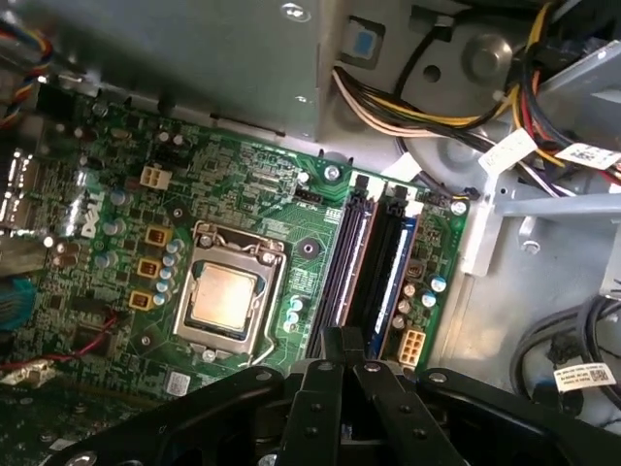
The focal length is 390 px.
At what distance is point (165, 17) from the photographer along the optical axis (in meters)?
0.102

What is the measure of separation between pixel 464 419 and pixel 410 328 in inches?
4.16

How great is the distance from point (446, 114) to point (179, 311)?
0.187 metres

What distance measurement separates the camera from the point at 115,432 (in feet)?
0.273

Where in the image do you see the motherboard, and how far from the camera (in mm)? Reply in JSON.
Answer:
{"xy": [242, 174], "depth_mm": 211}

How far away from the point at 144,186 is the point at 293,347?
122mm

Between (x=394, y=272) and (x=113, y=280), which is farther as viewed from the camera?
(x=113, y=280)

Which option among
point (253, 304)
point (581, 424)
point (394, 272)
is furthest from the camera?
point (253, 304)

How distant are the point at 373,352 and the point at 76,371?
0.169 meters

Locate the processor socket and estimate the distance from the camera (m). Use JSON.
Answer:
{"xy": [224, 296], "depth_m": 0.210}

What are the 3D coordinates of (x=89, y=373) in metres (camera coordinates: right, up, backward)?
(-0.127, -0.078, -0.217)

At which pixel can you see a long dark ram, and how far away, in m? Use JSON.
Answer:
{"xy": [376, 255], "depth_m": 0.201}

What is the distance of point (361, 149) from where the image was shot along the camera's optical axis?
219 mm

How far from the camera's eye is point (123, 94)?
21.4cm

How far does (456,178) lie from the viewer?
0.221 metres

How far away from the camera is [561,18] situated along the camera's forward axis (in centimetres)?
16.8

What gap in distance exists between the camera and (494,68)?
0.716 feet

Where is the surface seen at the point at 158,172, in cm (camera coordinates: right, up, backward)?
(-8.1, 3.4, -20.2)

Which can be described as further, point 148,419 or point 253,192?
point 253,192

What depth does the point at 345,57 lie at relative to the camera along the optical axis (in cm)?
21.5
